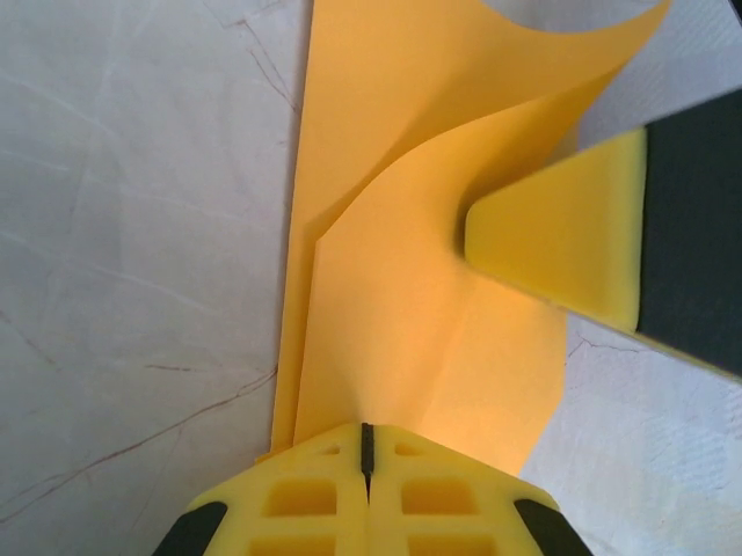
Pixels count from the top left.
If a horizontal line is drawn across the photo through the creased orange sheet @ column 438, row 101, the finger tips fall below it.
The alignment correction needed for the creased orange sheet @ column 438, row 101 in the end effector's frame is 0.016 meters right and 0.064 meters up.
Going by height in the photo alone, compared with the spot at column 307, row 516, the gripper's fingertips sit higher.
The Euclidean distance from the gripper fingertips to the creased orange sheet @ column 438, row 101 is 0.076 meters.
